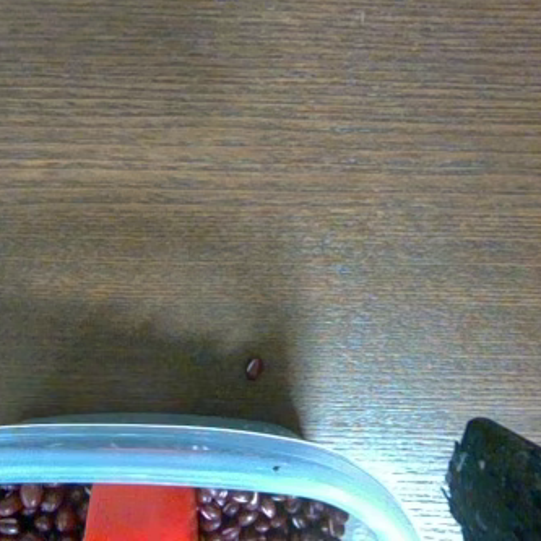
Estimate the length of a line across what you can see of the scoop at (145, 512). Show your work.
Physical span ≈ 3.2 cm
Edges: (88, 512), (197, 512)
Apparent span = 197 - 88 = 109 px
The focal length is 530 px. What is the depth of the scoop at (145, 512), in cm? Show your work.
Distance from the camera = focal length * physical span / apparent span = 530 * 3.2 / 109 = 15.6 cm
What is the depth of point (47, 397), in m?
0.20
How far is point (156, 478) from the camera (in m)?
0.13
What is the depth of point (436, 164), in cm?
19.6
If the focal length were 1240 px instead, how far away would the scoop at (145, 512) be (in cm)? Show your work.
Distance from the camera = focal length * physical span / apparent span = 1240 * 3.2 / 109 = 36.4 cm
